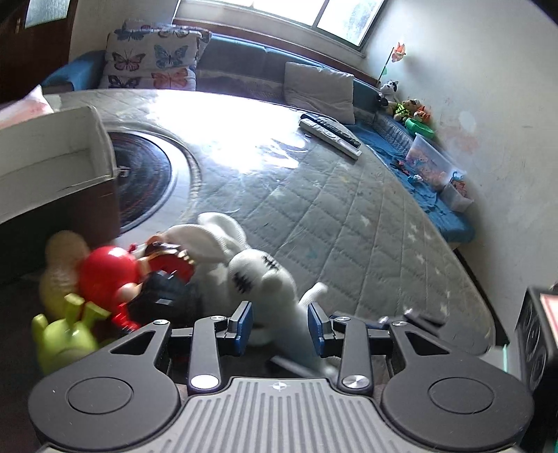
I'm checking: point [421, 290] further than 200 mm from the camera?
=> Yes
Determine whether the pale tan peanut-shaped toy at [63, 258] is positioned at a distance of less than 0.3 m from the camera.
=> Yes
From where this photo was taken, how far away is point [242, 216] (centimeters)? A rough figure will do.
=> 28 cm
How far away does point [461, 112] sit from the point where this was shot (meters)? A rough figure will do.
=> 1.44 m
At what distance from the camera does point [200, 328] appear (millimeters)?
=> 91 mm
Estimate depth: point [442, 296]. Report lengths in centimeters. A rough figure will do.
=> 33 cm
